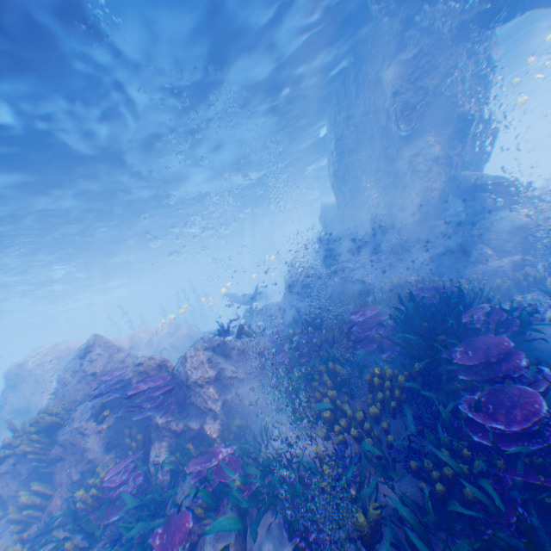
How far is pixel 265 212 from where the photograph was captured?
1485 inches

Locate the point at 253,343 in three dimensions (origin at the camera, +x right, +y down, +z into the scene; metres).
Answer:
(-0.60, 1.84, 7.50)

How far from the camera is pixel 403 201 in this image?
48.7 ft

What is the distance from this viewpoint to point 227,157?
60.5ft

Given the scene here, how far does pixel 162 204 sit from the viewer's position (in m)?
21.6

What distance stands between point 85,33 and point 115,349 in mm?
10174

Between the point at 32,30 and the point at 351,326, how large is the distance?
11573 mm

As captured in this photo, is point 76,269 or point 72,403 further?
point 76,269

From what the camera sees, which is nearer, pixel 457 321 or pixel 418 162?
pixel 457 321

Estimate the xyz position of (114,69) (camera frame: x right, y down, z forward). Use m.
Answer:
(-5.41, -6.95, 9.28)

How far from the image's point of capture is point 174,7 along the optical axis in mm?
8148

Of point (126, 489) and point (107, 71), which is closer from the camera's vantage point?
point (126, 489)

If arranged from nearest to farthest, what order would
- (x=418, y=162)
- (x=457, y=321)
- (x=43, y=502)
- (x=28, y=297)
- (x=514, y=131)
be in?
(x=457, y=321) < (x=43, y=502) < (x=418, y=162) < (x=28, y=297) < (x=514, y=131)

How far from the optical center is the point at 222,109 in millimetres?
13477

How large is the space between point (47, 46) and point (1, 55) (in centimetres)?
121

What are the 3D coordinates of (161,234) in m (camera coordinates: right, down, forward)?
(-12.01, -4.30, 29.00)

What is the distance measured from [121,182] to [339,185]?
1367 cm

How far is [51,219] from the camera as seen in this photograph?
56.1 ft

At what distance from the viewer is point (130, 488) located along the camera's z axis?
6.51m

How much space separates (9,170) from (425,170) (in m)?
18.7

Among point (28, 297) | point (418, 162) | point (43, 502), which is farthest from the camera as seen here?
point (28, 297)

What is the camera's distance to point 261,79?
12516 millimetres

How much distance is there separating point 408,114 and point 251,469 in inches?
553
